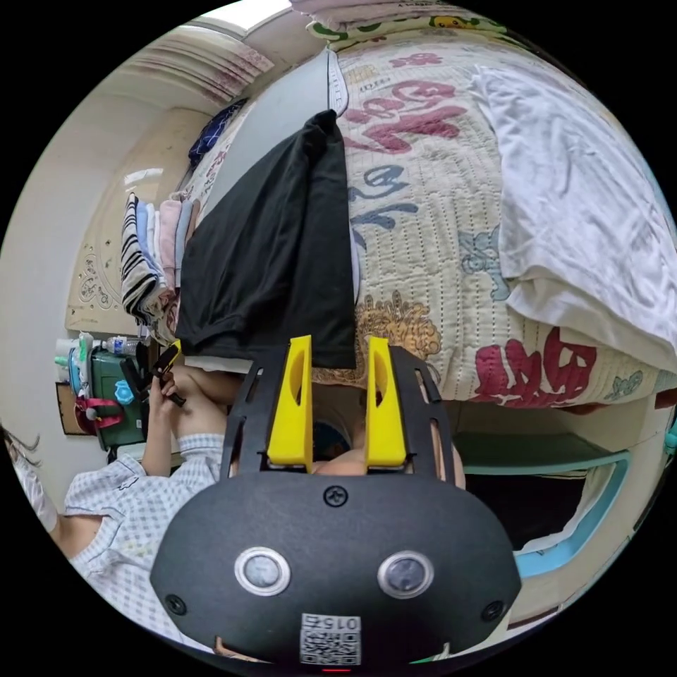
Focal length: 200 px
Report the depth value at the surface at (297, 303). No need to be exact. ~13 inches
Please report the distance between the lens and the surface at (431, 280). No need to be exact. ~9 inches
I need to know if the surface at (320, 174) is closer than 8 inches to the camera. no
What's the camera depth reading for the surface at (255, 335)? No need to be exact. ~15 inches
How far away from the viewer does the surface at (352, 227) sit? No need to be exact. ~11 inches
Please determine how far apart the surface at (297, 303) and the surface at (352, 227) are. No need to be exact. ~6 inches
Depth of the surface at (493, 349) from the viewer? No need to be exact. ~8 inches
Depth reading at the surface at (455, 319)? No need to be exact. ~8 inches
